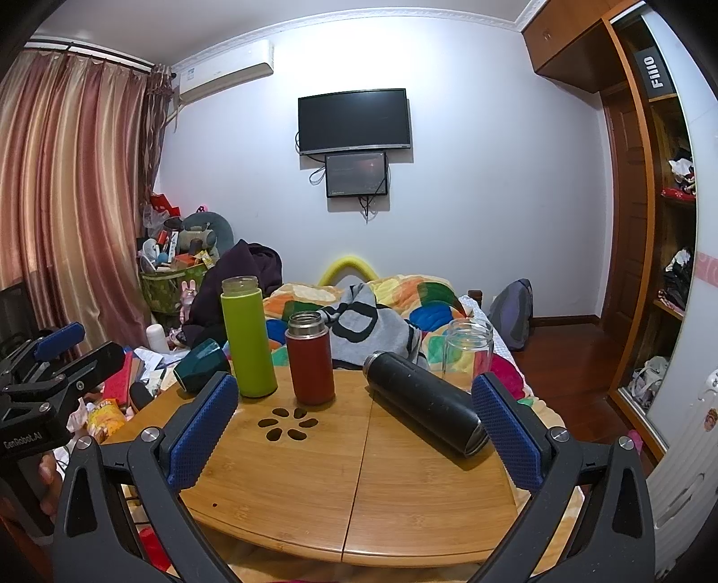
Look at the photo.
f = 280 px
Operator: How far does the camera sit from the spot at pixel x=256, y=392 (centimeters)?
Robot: I'd estimate 38.3 centimeters.
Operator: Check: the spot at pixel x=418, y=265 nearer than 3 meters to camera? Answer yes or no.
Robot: yes
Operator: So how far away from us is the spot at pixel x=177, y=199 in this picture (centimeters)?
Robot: I'd estimate 190.4 centimeters.
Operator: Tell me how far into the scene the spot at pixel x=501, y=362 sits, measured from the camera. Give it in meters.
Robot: 0.573 meters or so.
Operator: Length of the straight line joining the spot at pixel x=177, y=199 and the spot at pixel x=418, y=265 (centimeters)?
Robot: roughly 203.1 centimeters
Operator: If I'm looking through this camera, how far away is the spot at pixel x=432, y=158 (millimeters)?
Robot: Looks like 1601 millimeters.
